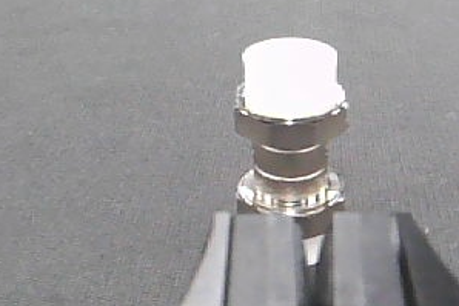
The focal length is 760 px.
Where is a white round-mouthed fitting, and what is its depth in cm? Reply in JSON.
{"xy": [290, 73], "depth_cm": 31.1}
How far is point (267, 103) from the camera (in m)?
0.301
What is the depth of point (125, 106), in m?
0.479
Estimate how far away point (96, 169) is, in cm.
40.9
